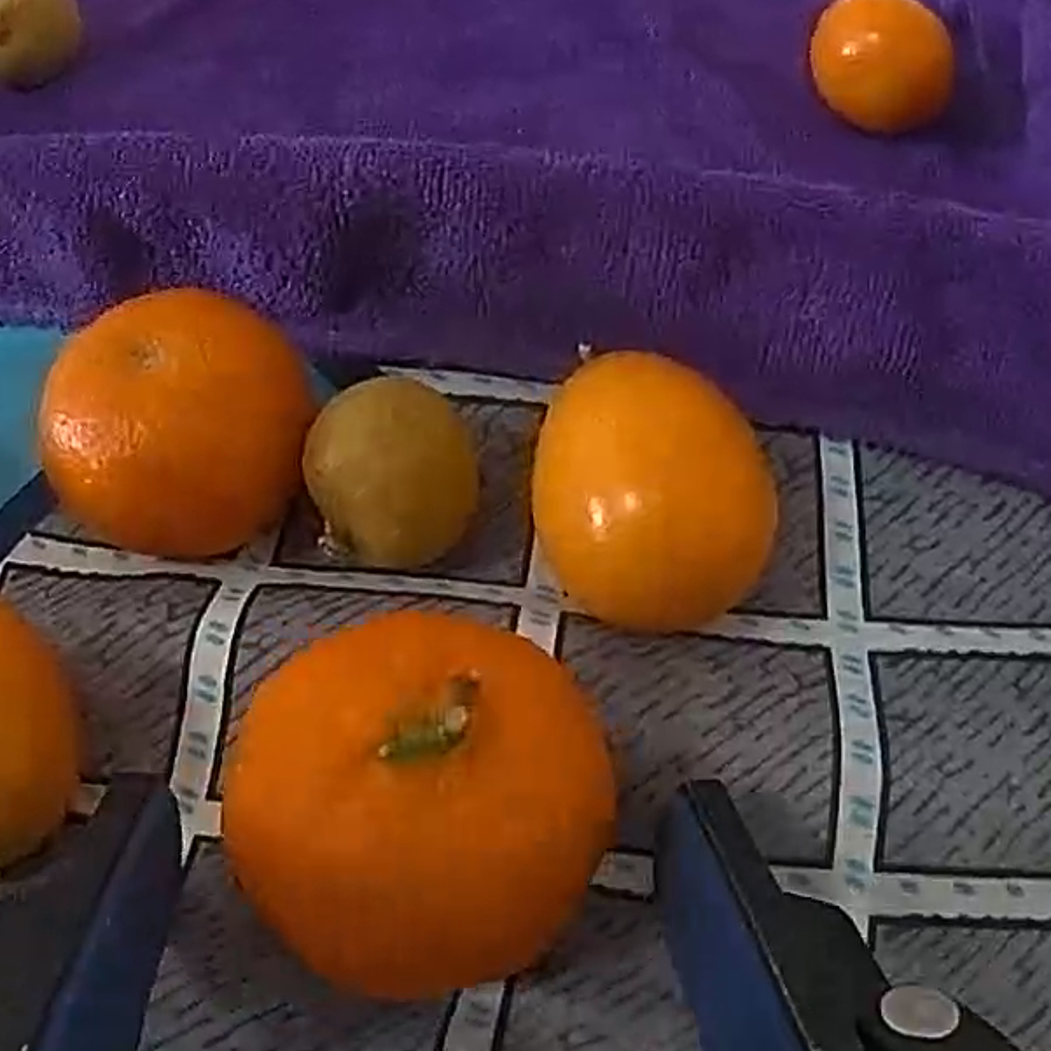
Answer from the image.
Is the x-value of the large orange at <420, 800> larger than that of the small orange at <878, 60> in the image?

No.

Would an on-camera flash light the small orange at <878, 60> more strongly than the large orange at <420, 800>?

No.

